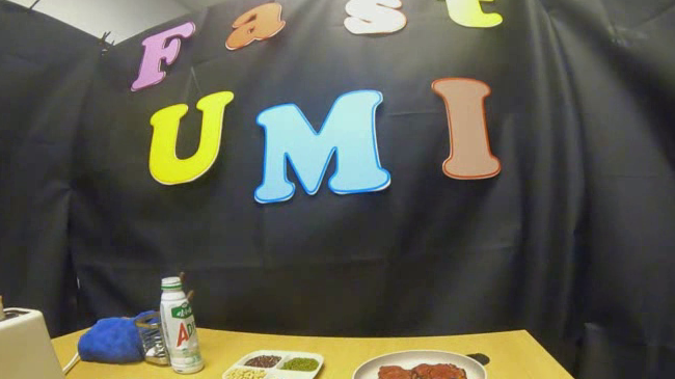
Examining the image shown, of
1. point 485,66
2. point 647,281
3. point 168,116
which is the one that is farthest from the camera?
point 168,116

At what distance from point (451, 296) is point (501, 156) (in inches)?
13.80

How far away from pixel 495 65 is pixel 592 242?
491 mm

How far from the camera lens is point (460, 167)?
26.23 inches

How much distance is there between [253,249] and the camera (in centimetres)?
73.1

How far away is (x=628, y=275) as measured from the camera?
46.8 centimetres

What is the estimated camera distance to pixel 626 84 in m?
0.479

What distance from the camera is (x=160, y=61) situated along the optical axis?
3.140 ft

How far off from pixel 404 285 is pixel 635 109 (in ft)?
2.159

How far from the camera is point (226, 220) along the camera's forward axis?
76.7cm

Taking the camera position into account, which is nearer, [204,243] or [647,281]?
[647,281]

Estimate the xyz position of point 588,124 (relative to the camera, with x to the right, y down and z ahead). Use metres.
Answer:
(0.495, -0.183, 0.547)

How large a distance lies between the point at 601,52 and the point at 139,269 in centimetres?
129.4

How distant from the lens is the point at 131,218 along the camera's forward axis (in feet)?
2.830

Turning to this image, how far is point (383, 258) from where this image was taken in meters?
0.666

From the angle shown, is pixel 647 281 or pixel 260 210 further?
pixel 260 210

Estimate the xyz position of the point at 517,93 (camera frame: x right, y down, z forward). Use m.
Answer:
(0.376, -0.257, 0.642)

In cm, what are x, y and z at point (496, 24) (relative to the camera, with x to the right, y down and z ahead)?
(35.3, -47.4, 65.8)

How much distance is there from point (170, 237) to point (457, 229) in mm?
696

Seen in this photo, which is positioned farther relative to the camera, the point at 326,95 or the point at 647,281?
the point at 326,95

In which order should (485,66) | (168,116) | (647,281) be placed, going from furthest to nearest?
(168,116), (485,66), (647,281)

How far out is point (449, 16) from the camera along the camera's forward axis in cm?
72.4

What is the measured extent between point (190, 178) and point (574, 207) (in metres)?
0.888
